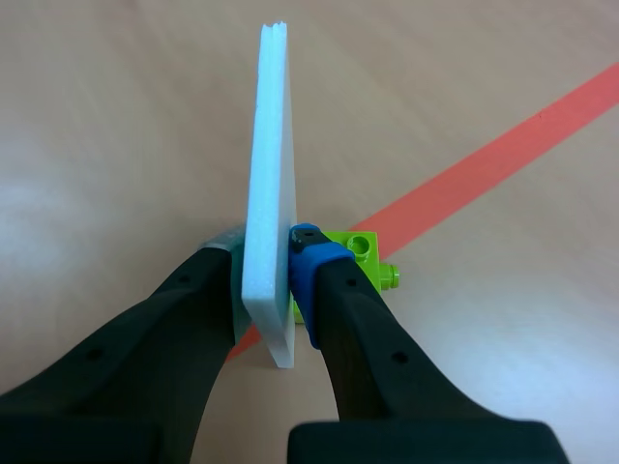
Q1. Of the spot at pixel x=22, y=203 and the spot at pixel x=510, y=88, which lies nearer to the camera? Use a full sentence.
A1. Between the spot at pixel x=22, y=203 and the spot at pixel x=510, y=88, the one closer to the camera is the spot at pixel x=22, y=203.

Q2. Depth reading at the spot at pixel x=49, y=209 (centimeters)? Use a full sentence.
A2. As far as I can tell, the spot at pixel x=49, y=209 is 17.7 cm from the camera.

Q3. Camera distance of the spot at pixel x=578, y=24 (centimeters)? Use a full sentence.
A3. From the viewpoint of this photo, the spot at pixel x=578, y=24 is 23.7 cm away.

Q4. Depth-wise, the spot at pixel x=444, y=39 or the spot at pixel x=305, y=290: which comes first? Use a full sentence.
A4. Between the spot at pixel x=305, y=290 and the spot at pixel x=444, y=39, the nearer to the camera turns out to be the spot at pixel x=305, y=290.

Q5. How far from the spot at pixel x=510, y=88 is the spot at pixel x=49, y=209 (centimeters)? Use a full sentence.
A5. The spot at pixel x=49, y=209 and the spot at pixel x=510, y=88 sit about 25.0 cm from each other.

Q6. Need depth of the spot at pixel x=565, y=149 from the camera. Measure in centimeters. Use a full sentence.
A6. The spot at pixel x=565, y=149 lies at roughly 19.7 cm from the camera.

